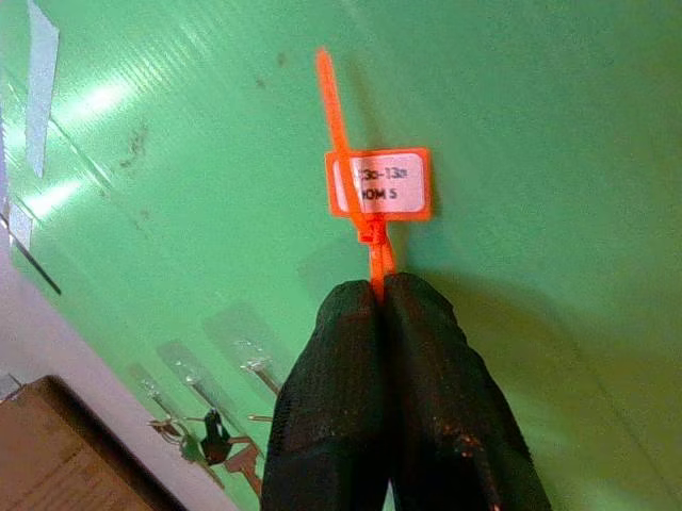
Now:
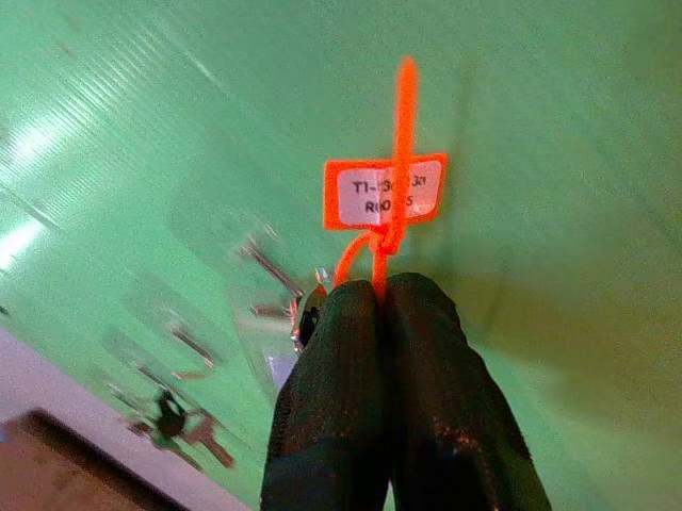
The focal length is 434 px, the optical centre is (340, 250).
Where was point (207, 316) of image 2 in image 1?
hidden
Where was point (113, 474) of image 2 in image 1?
[116, 454]
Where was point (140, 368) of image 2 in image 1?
[193, 384]
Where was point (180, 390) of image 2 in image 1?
[232, 416]
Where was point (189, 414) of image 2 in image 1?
[234, 441]
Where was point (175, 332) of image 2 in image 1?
[256, 370]
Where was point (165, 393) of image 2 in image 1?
[212, 412]
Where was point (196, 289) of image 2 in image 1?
[307, 340]
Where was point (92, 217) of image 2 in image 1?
[203, 237]
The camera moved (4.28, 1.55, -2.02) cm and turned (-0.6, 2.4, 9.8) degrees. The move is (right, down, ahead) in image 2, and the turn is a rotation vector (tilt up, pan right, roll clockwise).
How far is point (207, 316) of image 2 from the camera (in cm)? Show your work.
Match in image 1: hidden, so can't triangulate
Estimated depth ≈ 17.6 cm
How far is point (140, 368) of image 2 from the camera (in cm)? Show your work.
Match in image 1: (193, 384)
Lens distortion: small
Without the rotation = (193, 384) rotated by (0.6, -2.4, -9.8) degrees = (198, 406)
Disparity in x = 198 - 140 = 58 px
Pixels from centre = 198 - 340 = -142 px
Depth = (focal length * move right - pixels from centre * move ahead) / disparity = (434 * 4.28 - (-142) * (-2.02)) / 58 = (1857.52 - 286.84) / 58 = 1570.68 / 58 = 27.1 cm
